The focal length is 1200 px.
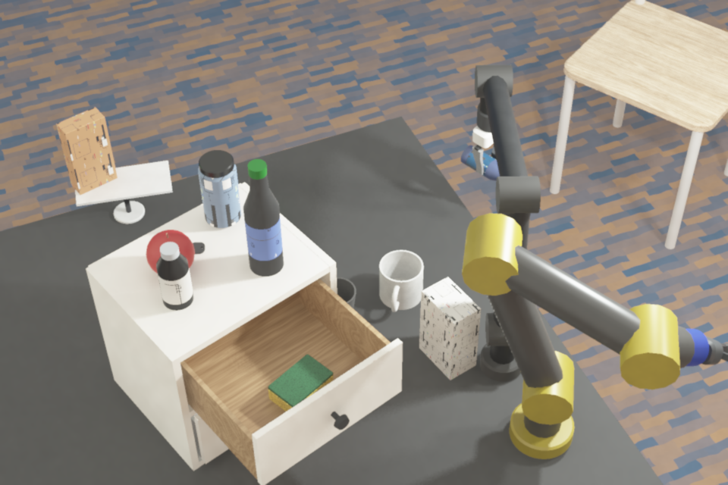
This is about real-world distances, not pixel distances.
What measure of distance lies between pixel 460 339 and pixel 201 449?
0.514 metres

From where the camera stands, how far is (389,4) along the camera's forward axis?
13.941 ft

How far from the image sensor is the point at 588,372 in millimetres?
3091

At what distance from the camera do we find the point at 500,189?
201.0cm

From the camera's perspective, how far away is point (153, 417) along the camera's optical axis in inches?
86.86

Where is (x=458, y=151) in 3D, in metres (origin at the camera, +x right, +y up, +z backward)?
(0.291, 0.282, -3.698)

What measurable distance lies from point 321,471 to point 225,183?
1.794 feet

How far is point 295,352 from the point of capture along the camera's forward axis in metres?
2.139

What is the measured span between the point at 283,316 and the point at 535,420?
1.611 ft

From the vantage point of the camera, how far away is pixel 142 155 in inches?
145.56

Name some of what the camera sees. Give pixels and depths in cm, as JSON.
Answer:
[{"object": "sponge", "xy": [299, 383], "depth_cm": 204.7}, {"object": "bottle", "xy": [174, 277], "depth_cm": 195.9}]

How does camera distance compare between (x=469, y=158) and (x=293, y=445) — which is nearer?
(x=293, y=445)

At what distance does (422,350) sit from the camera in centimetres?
235.2

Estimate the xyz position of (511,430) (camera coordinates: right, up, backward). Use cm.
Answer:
(26.9, -34.3, -218.5)

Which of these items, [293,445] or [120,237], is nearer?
[293,445]

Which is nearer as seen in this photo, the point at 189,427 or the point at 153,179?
the point at 189,427

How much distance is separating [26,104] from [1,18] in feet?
1.687

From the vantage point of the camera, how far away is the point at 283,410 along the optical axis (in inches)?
80.71
